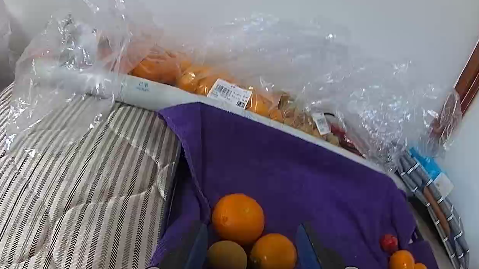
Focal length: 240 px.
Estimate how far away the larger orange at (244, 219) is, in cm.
17.8
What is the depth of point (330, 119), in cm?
37.3
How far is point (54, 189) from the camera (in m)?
0.14
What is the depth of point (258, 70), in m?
0.35
